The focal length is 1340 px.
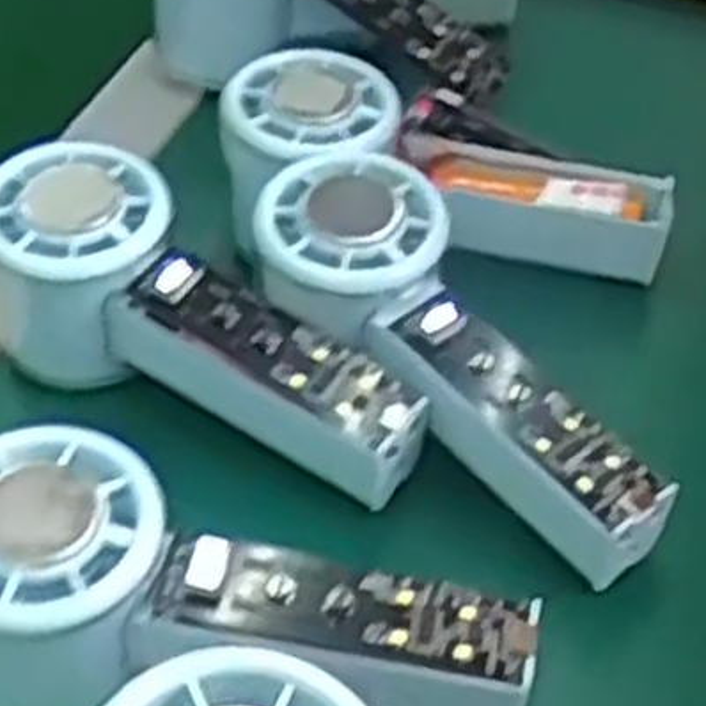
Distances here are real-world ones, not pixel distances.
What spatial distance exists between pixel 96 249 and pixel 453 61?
7.60 inches

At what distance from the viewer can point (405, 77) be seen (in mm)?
536

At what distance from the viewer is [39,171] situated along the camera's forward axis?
416 mm

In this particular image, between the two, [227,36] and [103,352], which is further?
[227,36]

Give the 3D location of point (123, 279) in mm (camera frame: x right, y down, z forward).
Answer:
(-68, -22, 402)

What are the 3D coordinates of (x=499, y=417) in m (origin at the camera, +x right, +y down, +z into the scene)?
(0.041, 0.018, 0.373)

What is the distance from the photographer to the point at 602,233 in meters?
0.44

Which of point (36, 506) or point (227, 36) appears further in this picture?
point (227, 36)

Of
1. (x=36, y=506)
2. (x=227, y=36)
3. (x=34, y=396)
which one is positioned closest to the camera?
(x=36, y=506)

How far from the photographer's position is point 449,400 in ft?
1.26

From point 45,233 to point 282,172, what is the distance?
7.3 centimetres

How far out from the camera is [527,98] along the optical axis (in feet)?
2.05

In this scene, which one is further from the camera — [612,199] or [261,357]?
[612,199]

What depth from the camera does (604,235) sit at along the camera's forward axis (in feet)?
1.46

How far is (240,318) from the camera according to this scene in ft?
1.29

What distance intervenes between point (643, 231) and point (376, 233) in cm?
10.1

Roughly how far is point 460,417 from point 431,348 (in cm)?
2.2

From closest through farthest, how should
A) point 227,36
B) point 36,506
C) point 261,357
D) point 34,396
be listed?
1. point 36,506
2. point 261,357
3. point 34,396
4. point 227,36

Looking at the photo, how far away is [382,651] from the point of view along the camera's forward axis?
1.067 feet

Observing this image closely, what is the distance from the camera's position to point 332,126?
429mm

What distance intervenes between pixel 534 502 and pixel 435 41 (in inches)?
8.91

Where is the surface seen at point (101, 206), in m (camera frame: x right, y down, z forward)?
(-0.076, -0.045, 0.410)

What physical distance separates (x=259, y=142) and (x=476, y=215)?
7.8 centimetres
